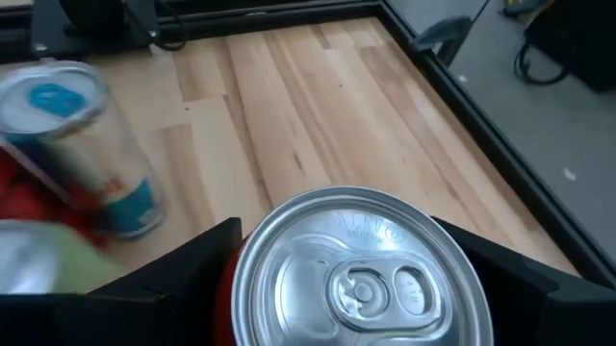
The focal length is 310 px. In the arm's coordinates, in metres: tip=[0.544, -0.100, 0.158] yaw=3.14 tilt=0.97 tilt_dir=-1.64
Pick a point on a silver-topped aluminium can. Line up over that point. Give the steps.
Silver-topped aluminium can: pixel (356, 277)
Spot straight below the gripper: (336, 228)
Gap right in the picture ≈ -0.002 m
Gap up in the picture ≈ -0.026 m
Picture right, in the arm's axes = (cos(yaw), sin(yaw)) = (cos(3.14), sin(3.14)) = (-1.000, 0.002)
Picture up, in the arm's axes = (-sin(yaw), cos(yaw)) = (-0.002, -1.000)
Move = gap right · picture right + gap up · picture up = -0.002 · (-1.000, 0.002) + (-0.026) · (-0.002, -1.000) = (0.002, 0.026) m
Target = tip + move = (0.544, -0.100) + (0.002, 0.026) = (0.546, -0.074) m
Distance to move = √(0.002² + 0.026²) = 0.026 m
Lined up before the move (within 0.02 m)? 0.026 ≥ 0.02, so no
